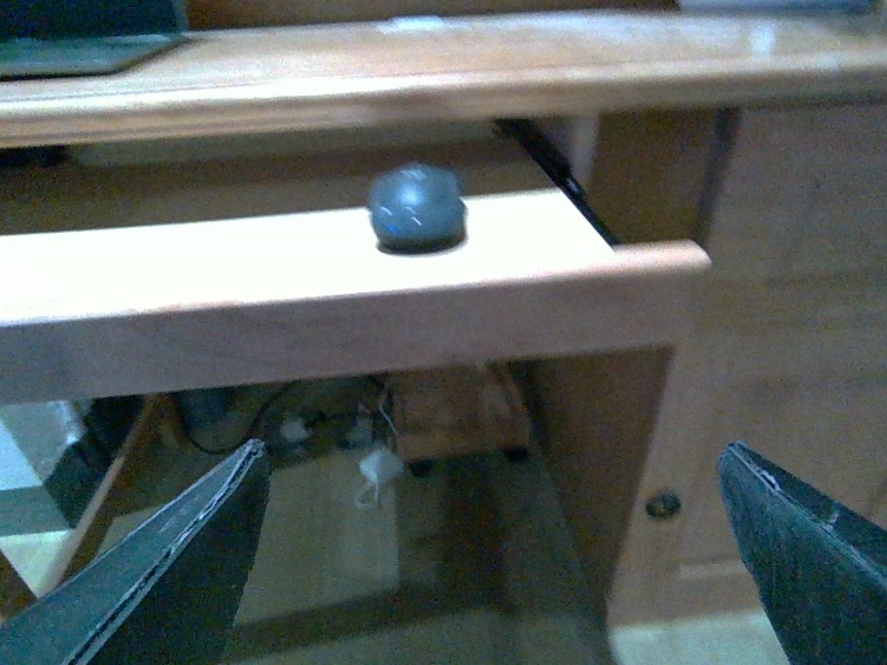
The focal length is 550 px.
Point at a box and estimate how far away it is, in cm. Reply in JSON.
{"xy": [451, 409], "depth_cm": 107.4}
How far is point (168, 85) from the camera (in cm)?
35.7
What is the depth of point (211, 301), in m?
0.241
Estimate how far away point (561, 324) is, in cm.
26.7
